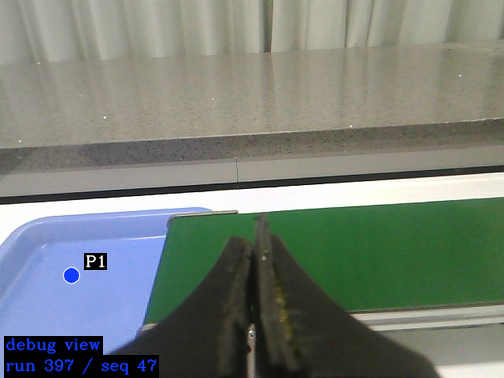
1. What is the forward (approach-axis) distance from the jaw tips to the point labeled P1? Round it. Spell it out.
Twenty-nine centimetres.
